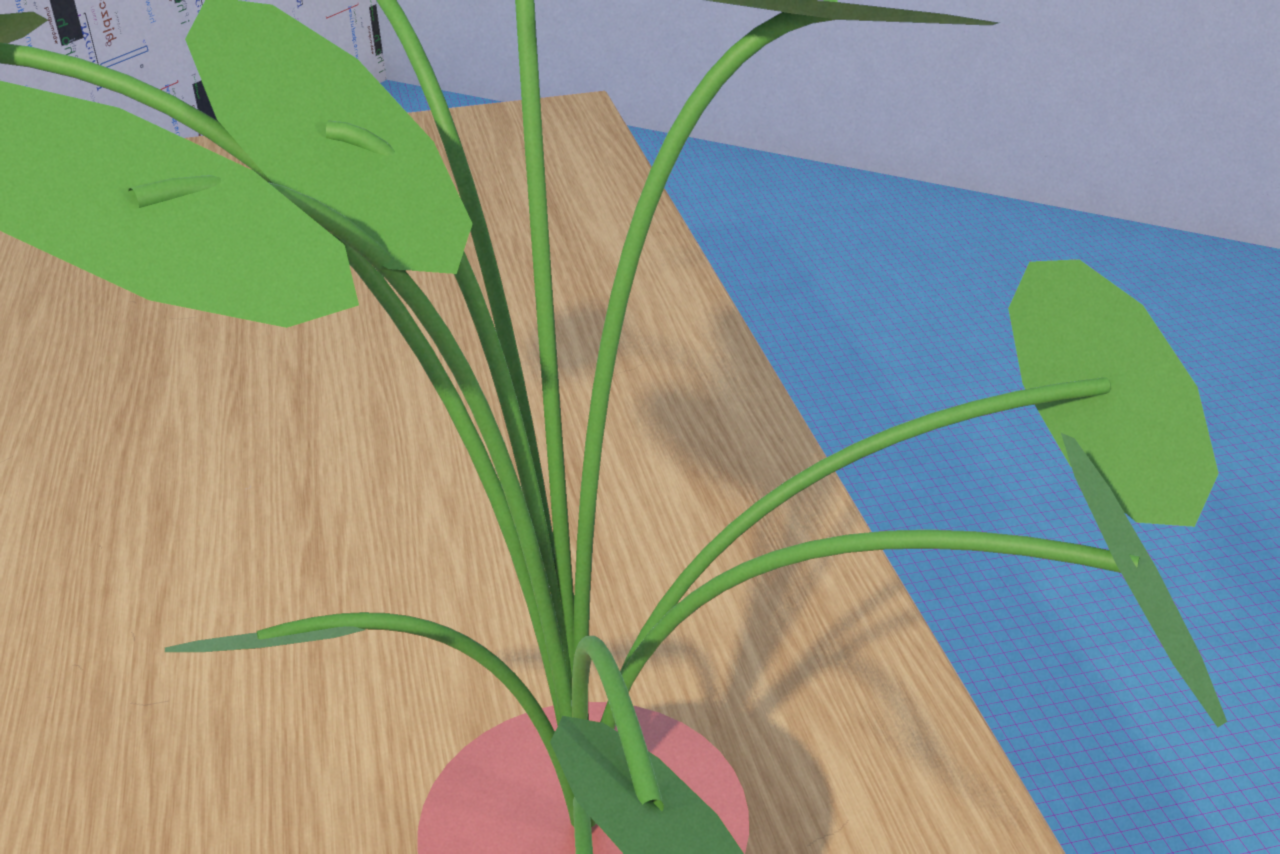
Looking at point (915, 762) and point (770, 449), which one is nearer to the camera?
point (915, 762)

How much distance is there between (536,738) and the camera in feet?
1.355

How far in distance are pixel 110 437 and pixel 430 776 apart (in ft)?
0.973

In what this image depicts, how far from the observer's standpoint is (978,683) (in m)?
1.597

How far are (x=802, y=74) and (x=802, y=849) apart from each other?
2448 mm

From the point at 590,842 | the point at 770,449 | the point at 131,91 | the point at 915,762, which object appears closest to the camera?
the point at 131,91

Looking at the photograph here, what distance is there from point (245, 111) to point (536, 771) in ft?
0.689

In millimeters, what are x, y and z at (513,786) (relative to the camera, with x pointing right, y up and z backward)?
(-36, -101, -398)

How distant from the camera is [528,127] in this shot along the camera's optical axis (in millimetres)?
289

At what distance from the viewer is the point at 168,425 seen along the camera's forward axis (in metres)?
0.712

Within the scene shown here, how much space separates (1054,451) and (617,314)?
177.2 centimetres

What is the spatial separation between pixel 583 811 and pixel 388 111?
6.41 inches

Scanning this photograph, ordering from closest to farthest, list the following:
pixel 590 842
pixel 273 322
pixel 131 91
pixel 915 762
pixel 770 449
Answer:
pixel 273 322 → pixel 131 91 → pixel 590 842 → pixel 915 762 → pixel 770 449

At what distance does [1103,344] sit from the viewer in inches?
13.16

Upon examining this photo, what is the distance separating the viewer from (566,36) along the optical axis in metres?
3.004

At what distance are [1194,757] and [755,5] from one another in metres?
1.425

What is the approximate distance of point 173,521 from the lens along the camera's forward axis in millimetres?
644

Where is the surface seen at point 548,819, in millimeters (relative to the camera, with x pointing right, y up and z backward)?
(-25, -108, -388)

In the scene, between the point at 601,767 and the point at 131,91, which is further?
the point at 131,91

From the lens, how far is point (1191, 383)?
1.046 ft

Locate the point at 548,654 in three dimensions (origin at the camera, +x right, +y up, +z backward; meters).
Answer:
(-0.023, -0.056, -0.348)

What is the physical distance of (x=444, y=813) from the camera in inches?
15.38
